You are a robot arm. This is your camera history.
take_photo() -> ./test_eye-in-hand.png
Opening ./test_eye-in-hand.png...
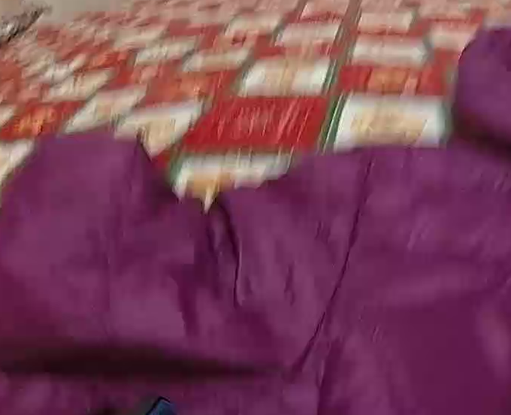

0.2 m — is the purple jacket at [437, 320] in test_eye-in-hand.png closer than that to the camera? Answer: yes
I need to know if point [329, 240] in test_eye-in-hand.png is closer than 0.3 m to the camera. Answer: yes
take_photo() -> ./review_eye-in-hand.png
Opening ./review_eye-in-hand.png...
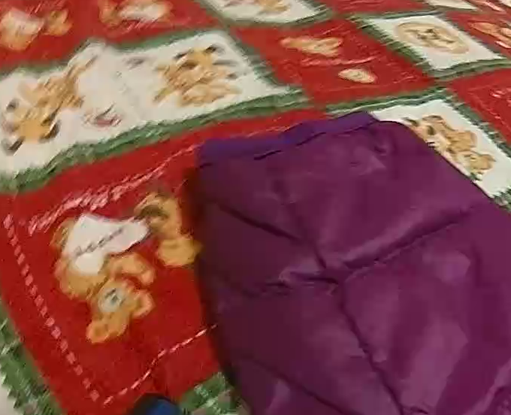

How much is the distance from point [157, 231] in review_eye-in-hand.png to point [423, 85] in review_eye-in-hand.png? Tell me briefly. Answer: Looks like 0.173 m.
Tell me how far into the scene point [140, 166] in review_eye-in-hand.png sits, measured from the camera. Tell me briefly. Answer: About 0.158 m.
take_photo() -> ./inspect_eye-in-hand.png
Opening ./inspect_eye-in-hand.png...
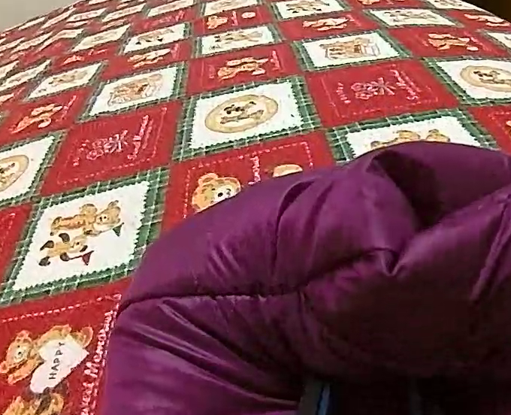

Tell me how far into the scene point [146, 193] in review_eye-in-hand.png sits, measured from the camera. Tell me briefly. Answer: 0.149 m, roughly.
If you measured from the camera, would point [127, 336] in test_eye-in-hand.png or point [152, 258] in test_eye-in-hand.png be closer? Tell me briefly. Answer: That's point [127, 336] in test_eye-in-hand.png.
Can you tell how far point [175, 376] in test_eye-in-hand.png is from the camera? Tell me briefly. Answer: The depth is 0.129 m.
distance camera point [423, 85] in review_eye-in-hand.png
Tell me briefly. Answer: 0.240 m, roughly.
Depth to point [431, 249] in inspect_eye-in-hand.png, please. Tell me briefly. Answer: 0.086 m or so.
